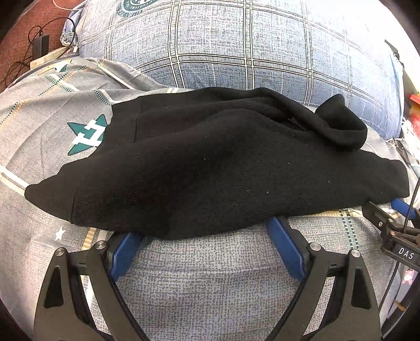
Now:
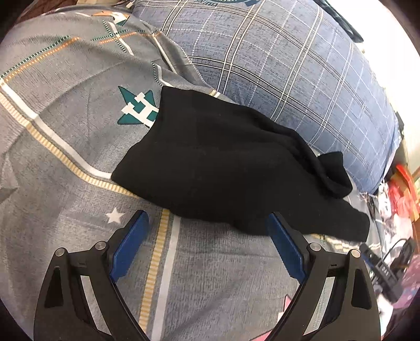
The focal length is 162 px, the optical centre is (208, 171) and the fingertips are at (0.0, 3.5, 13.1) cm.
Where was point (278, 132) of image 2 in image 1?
[246, 97]
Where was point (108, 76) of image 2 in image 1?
[56, 119]
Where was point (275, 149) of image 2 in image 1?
[234, 116]
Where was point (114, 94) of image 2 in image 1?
[64, 131]
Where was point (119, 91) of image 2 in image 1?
[68, 127]
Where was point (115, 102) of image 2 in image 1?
[64, 137]
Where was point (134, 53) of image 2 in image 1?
[79, 88]
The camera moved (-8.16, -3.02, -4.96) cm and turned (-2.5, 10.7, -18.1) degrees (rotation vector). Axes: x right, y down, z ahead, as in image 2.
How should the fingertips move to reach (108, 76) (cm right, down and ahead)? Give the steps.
Match in image 1: (56, 119)
Lens distortion: too large to triangulate
Depth: about 15.1 cm
Right of the camera: about -12.7 cm
Down from the camera: about -12.1 cm
Offset = (right, down, depth) - fingertips = (-12.7, -12.1, 15.1) - (0.0, 3.5, 13.1) = (-12.7, -15.6, 2.0) cm
Would the fingertips close on that exact spot? no
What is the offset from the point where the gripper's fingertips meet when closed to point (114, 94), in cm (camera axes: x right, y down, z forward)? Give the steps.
Match in image 1: (64, 131)
Lens distortion: too large to triangulate
Depth: about 16.3 cm
Right of the camera: about -11.8 cm
Down from the camera: about -9.8 cm
Offset = (right, down, depth) - fingertips = (-11.8, -9.8, 16.3) - (0.0, 3.5, 13.1) = (-11.8, -13.3, 3.2) cm
Would the fingertips close on that exact spot? no
